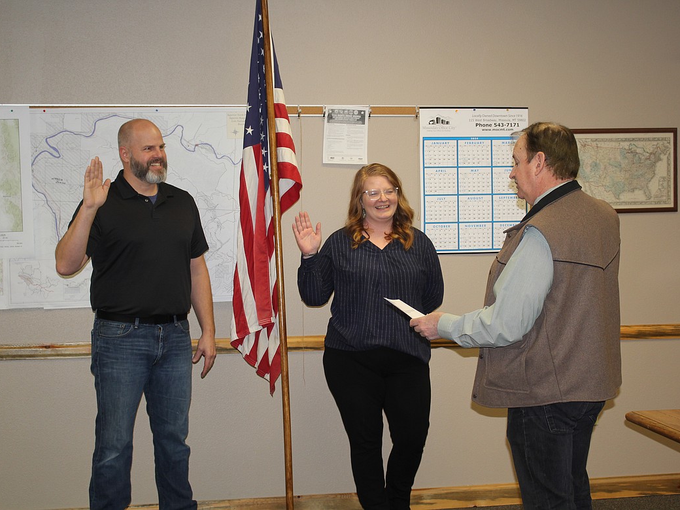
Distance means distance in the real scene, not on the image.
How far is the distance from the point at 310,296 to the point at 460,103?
1.34m

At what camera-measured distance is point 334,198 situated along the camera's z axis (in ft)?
9.84

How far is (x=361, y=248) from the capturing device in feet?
8.17

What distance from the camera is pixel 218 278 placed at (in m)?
2.97

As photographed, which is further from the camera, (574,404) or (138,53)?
(138,53)

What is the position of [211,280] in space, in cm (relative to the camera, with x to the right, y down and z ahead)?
(-66, 13, 296)

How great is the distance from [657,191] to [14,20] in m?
3.42

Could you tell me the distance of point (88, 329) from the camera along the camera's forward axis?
9.51 feet

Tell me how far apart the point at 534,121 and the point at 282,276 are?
1725mm

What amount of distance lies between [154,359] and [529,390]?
1478mm

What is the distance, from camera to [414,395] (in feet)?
7.85

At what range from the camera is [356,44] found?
2970 millimetres

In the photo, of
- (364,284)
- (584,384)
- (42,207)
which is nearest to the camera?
(584,384)

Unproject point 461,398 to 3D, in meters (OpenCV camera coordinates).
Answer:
(0.65, 0.77, 3.08)

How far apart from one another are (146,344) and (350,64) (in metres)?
1.70

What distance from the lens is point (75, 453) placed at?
2893 mm

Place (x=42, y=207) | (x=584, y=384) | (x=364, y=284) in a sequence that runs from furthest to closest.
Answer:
(x=42, y=207) → (x=364, y=284) → (x=584, y=384)

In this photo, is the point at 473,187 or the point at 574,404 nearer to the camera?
the point at 574,404

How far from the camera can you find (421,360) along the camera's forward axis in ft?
8.02

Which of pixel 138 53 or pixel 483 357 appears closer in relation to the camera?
pixel 483 357

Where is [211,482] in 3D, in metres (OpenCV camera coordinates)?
(-0.66, 1.17, 2.97)

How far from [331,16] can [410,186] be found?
956 mm

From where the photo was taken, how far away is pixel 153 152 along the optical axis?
7.97ft
